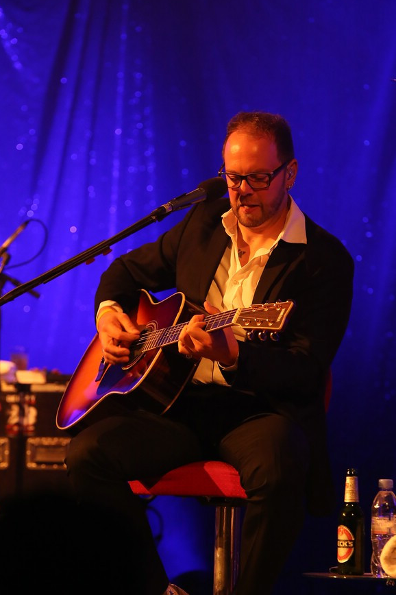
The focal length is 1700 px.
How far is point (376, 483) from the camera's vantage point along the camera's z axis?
24.0 ft

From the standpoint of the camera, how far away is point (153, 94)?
8.54m

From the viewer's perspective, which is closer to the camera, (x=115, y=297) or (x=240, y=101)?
(x=115, y=297)

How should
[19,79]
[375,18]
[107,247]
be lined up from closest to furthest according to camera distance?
[107,247] < [375,18] < [19,79]

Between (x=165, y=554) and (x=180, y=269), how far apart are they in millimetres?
2518

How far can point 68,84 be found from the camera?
348 inches

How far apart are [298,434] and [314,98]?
10.6ft

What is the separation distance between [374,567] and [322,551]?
148cm

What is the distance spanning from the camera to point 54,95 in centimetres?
890

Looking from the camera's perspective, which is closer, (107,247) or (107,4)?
(107,247)

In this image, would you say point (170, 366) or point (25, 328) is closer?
point (170, 366)

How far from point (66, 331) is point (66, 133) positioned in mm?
1029

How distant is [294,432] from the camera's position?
485 cm

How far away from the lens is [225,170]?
5.65m

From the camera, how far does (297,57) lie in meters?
7.91

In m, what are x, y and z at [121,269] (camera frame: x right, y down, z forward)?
(-0.28, -0.10, 6.20)

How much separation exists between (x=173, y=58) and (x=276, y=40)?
25.7 inches

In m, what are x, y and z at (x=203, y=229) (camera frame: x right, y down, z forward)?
(0.02, -0.24, 6.00)

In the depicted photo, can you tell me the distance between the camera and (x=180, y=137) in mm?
8364

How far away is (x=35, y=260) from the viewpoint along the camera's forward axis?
29.4 ft

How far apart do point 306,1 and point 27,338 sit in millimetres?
2362

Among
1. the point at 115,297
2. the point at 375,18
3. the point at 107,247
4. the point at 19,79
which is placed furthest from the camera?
the point at 19,79

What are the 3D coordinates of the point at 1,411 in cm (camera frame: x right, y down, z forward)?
(-96, 56, 832)
